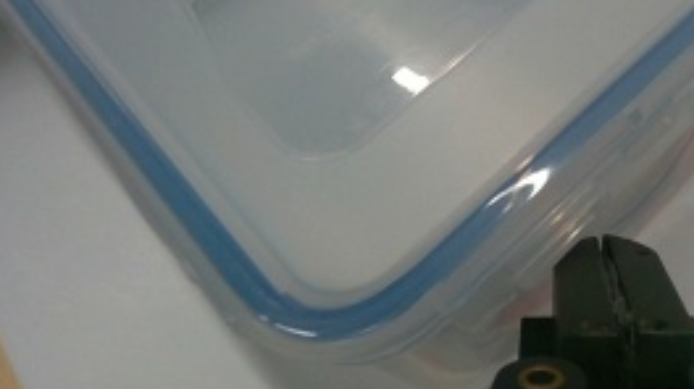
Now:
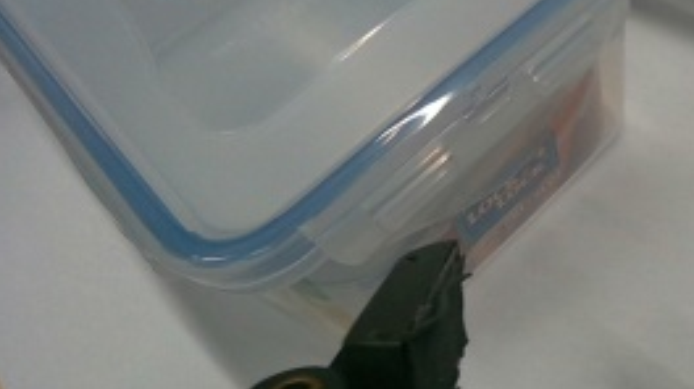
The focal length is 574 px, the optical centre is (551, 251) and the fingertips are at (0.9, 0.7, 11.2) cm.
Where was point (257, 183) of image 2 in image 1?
[357, 229]
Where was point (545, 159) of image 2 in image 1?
[665, 178]
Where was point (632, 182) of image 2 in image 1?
out of view
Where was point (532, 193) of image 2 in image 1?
[643, 212]
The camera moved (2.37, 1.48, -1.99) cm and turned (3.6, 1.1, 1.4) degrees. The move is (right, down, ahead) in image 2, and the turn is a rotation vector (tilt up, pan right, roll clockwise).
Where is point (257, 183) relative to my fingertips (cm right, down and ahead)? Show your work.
Match in image 1: (357, 229)
Lens distortion: small
Corrected for the turn = (357, 229) rotated by (-3.6, -1.1, -1.4) degrees = (345, 270)
Parallax in x = 345 − 257 = 88 px
Pixels from centre = 345 − 551 = -206 px
Depth = (focal length × move right − pixels from centre × move ahead) ÷ parallax = (574 × 2.37 − (-206) × (-1.99)) ÷ 88 = (1360.38 − 409.94) ÷ 88 = 950.44 ÷ 88 = 10.8 cm
Right of the camera = (x − centre x) × depth ÷ focal length = (257 − 551) × 10.8 ÷ 574 = -5.5 cm
Down from the camera = (y − centre y) × depth ÷ focal length = (183 − 251) × 10.8 ÷ 574 = -1.3 cm
Offset = (right, down, depth) − fingertips = (-5.5, -1.3, 10.8) − (0.9, 0.7, 11.2) = (-6.4, -2.0, -0.4) cm
Would closing now pinch that exact spot? no
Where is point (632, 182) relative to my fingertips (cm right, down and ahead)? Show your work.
Match in image 1: out of view, so can't triangulate
Depth by eye ≈ 17.5 cm
Right of the camera = (x − centre x) × depth ÷ focal length = (632 − 551) × 17.5 ÷ 574 = 2.5 cm
Down from the camera = (y − centre y) × depth ÷ focal length = (182 − 251) × 17.5 ÷ 574 = -2.1 cm
Offset = (right, down, depth) − fingertips = (2.5, -2.1, 17.5) − (0.9, 0.7, 11.2) = (1.6, -2.8, 6.3) cm
Would closing now pinch that exact spot? no
